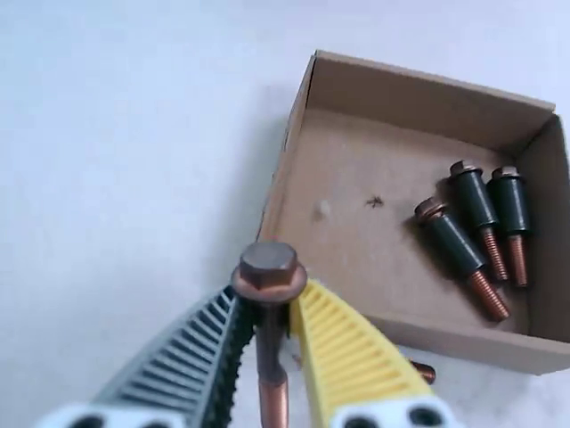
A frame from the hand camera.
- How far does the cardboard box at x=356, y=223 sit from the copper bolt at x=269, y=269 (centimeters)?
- roughly 16.9 centimetres
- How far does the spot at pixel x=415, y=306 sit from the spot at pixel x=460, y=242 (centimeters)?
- roughly 4.8 centimetres
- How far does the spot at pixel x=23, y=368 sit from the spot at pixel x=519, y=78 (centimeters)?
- roughly 41.4 centimetres
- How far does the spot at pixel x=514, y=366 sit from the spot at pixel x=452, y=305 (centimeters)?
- roughly 4.4 centimetres
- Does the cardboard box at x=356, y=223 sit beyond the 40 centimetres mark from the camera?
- no
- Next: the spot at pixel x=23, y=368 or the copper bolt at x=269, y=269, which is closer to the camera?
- the copper bolt at x=269, y=269
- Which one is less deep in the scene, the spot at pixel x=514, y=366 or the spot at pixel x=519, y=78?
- the spot at pixel x=514, y=366
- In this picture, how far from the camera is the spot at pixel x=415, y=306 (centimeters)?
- roughly 24.7 centimetres
